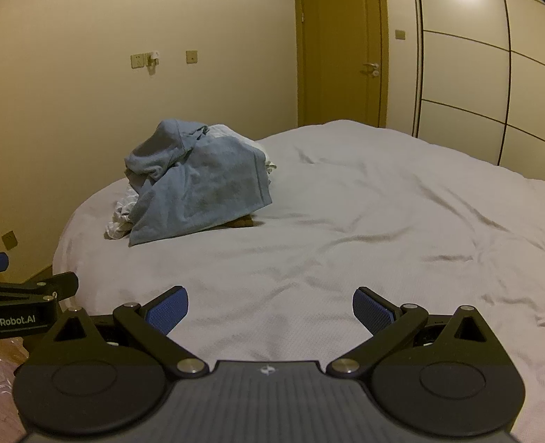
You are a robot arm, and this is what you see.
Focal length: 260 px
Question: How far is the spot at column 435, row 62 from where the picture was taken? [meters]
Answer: 1.652

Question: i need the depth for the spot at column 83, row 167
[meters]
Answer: 1.280

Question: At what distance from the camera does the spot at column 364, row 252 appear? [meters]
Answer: 0.428

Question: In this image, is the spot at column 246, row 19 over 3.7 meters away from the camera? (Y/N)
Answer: N

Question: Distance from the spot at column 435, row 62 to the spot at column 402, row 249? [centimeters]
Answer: 224.2

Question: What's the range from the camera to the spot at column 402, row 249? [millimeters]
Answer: 427

